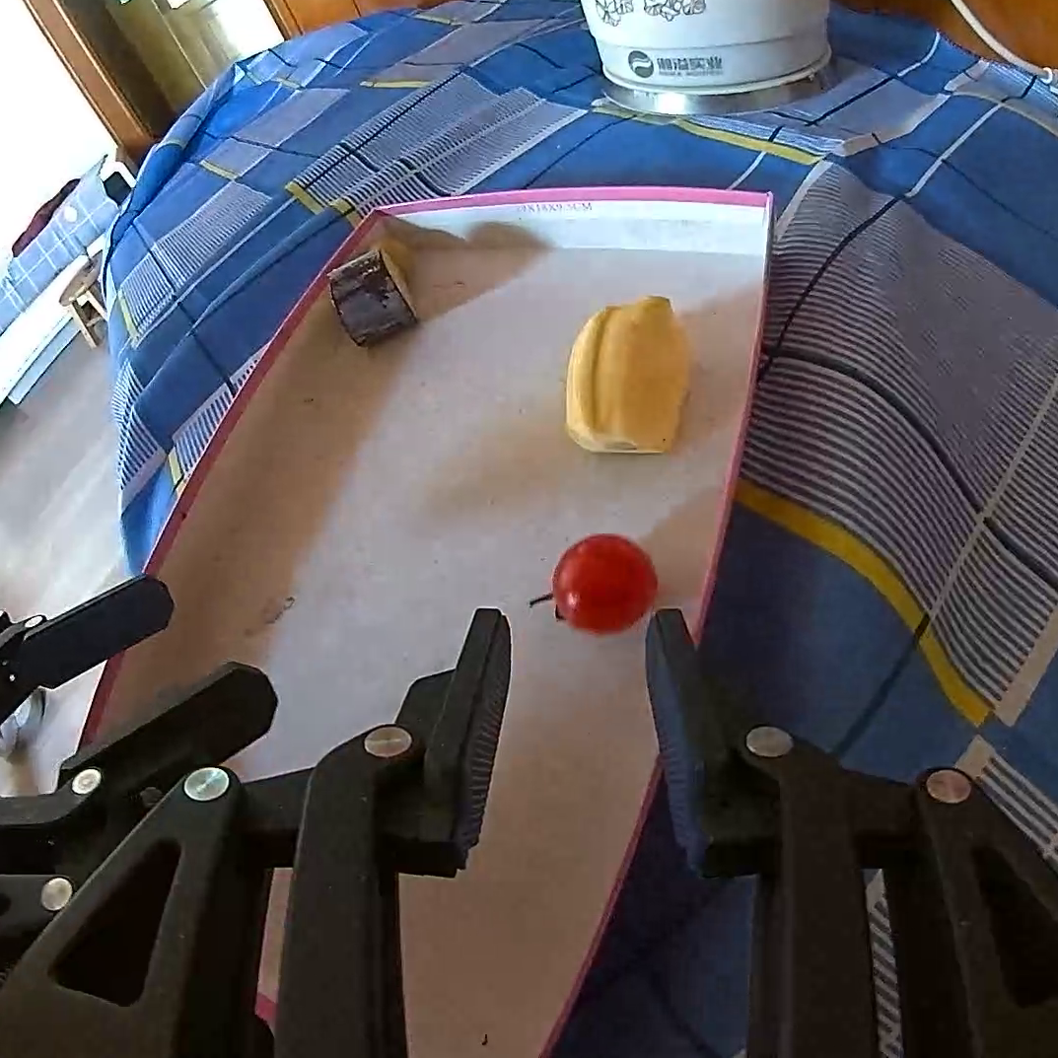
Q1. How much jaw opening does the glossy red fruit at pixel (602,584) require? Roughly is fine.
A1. 3 centimetres.

